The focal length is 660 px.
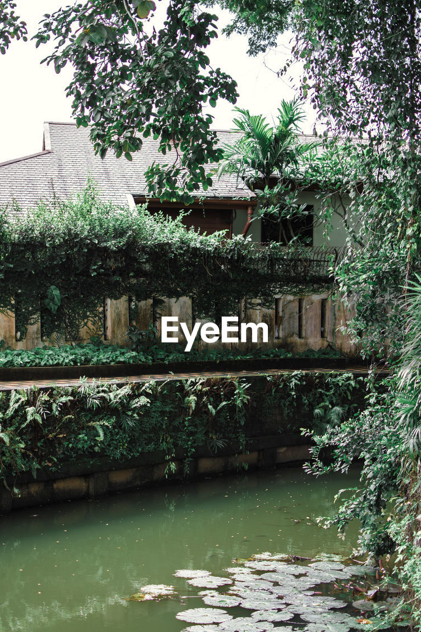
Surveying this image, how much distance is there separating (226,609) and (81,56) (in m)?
5.19

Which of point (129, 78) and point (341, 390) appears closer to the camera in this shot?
point (129, 78)

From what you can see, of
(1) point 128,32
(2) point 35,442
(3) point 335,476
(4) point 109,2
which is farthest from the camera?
(3) point 335,476

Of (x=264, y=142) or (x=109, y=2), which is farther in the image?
(x=264, y=142)

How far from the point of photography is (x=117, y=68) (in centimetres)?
688

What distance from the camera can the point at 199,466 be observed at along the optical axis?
1009 cm

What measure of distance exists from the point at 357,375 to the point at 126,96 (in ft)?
25.1

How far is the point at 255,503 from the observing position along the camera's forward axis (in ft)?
29.0

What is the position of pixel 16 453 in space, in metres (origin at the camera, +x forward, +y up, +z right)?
(7.85, -1.64, -2.31)

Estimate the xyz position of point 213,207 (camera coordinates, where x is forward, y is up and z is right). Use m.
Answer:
(16.51, 2.70, 0.08)

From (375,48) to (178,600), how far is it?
5.10 metres

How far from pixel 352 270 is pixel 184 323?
23.5 ft

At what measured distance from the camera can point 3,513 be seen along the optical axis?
7.92 meters

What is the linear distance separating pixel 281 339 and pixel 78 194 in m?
5.04

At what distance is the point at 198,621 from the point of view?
511 cm

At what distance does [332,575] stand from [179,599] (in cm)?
151

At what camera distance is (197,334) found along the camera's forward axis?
13.1m

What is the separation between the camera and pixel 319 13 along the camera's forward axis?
6071 millimetres

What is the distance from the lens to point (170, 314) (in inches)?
508

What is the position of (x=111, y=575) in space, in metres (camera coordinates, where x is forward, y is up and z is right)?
(6.32, -2.50, -0.95)

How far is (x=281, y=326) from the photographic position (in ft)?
45.6

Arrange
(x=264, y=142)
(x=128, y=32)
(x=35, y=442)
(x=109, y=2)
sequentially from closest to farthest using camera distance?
1. (x=109, y=2)
2. (x=128, y=32)
3. (x=35, y=442)
4. (x=264, y=142)

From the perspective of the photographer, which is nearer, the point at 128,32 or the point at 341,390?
the point at 128,32
